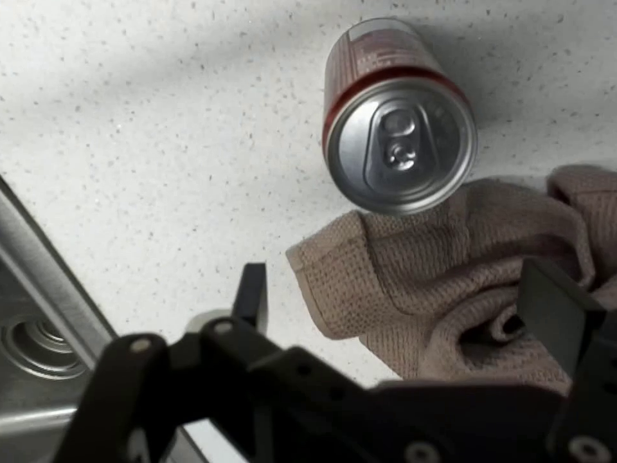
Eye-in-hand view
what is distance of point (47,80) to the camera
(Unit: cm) 26.6 cm
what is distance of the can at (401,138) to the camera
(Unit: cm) 15.9 cm
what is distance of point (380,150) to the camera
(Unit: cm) 16.2 cm
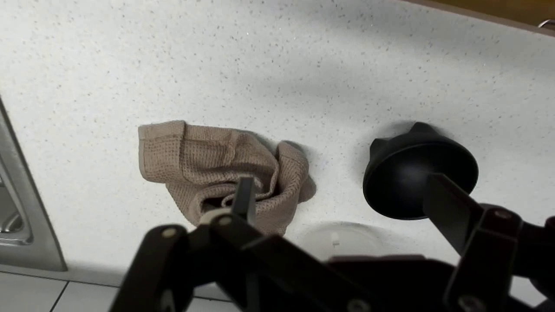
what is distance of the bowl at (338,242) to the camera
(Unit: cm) 53.2 cm
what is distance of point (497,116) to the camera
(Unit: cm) 36.7 cm
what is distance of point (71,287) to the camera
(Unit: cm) 63.0 cm
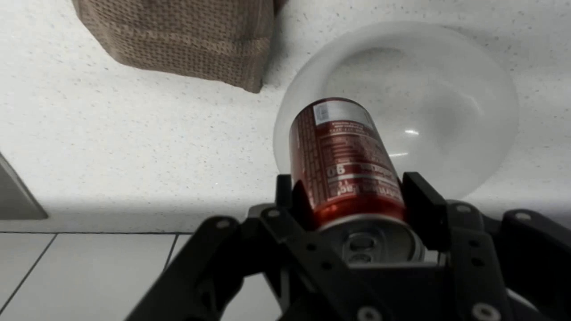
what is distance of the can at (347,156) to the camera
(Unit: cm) 15.0 cm
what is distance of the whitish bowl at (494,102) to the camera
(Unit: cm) 25.5 cm
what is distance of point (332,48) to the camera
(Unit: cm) 24.6 cm
